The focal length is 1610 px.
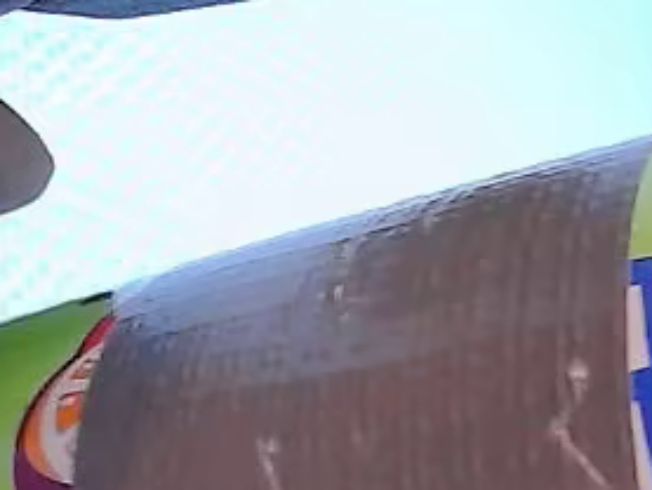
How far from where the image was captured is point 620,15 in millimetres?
476

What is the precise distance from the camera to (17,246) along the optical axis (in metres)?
0.225

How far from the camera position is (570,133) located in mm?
412

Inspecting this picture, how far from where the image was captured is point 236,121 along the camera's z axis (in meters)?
0.280

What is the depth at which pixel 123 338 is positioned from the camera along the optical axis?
5.31 inches

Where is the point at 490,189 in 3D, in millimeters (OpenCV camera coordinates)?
(13, -5, 125)

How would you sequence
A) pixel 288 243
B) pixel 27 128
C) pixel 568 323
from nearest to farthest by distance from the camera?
pixel 568 323, pixel 288 243, pixel 27 128

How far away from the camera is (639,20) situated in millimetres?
492

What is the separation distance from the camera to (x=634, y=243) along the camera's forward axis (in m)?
0.107

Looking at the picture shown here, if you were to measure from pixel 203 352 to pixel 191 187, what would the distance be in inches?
5.46

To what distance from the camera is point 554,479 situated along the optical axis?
0.336 feet

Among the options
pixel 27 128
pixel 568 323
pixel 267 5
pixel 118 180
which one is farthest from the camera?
pixel 267 5

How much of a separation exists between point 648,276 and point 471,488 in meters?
0.019

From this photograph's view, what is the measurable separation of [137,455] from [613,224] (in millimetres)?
42

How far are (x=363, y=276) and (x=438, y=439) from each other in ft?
0.059

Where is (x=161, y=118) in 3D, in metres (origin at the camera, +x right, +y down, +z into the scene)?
(-0.027, -0.021, 0.261)

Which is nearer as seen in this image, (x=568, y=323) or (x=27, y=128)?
(x=568, y=323)

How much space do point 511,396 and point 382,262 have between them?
2.0 cm

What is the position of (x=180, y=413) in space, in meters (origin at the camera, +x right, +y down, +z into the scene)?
(-0.011, 0.013, 0.123)

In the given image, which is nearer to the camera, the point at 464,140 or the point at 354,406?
the point at 354,406

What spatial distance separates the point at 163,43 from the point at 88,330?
0.134 meters

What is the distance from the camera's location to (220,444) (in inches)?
4.71
